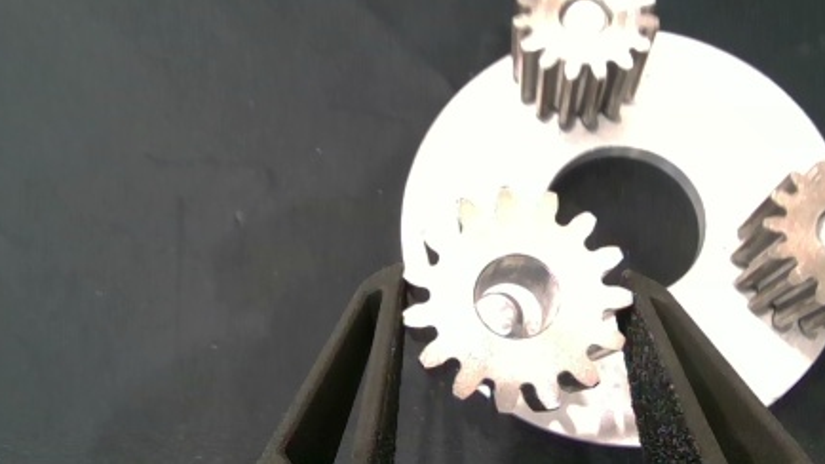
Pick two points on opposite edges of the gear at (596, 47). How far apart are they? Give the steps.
True size ~ 4.1 cm
Edges: (512, 47), (651, 47)
Size in the image = 651 - 512 = 139 px
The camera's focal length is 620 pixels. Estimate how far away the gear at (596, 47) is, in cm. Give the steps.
Depth = focal length * true size / size in the image = 620 * 4.1 / 139 = 18.3 cm
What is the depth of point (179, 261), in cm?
21.0
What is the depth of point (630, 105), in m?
0.210
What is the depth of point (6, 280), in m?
0.211
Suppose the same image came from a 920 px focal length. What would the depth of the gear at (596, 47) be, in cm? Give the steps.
Depth = focal length * true size / size in the image = 920 * 4.1 / 139 = 27.1 cm
